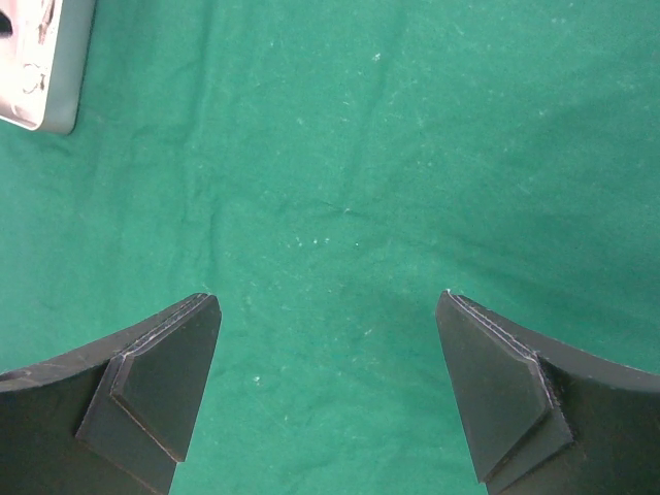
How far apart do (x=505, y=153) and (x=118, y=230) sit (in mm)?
309

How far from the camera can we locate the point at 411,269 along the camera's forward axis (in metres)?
0.26

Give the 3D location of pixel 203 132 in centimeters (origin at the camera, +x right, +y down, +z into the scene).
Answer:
(-9.4, -8.6, 30.8)

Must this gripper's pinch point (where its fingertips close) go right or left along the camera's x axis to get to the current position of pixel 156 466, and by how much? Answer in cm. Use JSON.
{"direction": "left", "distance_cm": 3.9}

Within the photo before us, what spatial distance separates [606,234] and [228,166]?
0.810 ft

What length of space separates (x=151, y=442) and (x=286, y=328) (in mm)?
202

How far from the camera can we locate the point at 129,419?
3.31 inches

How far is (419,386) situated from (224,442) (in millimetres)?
170

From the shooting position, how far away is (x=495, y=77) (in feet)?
0.76

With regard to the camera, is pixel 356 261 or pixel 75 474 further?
pixel 356 261

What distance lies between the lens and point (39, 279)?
39.0cm

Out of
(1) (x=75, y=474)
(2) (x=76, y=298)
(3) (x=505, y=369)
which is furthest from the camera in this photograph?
(2) (x=76, y=298)

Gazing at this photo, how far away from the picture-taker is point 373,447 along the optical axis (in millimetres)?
278

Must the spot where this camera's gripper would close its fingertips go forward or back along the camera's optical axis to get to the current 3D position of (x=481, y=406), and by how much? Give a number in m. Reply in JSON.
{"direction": "back", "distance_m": 0.041}

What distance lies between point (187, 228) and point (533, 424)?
0.29m

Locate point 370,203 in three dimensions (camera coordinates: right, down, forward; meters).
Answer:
(0.028, -0.028, 0.266)

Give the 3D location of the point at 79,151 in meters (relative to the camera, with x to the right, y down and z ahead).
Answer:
(-0.219, -0.084, 0.356)

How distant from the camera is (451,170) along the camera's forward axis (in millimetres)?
246

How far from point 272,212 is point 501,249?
0.15m

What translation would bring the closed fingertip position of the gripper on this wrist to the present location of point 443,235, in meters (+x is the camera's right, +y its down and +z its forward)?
(0.075, -0.025, 0.101)

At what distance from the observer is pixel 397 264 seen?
10.34 inches

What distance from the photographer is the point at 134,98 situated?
32.9cm

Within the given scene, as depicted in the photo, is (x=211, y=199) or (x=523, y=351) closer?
(x=523, y=351)

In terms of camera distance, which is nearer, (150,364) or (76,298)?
(150,364)

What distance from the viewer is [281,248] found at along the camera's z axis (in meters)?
0.29

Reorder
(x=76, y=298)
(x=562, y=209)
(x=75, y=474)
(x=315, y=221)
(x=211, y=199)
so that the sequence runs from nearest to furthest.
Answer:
(x=75, y=474) < (x=562, y=209) < (x=315, y=221) < (x=211, y=199) < (x=76, y=298)

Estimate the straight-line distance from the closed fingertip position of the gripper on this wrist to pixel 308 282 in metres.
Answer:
0.14
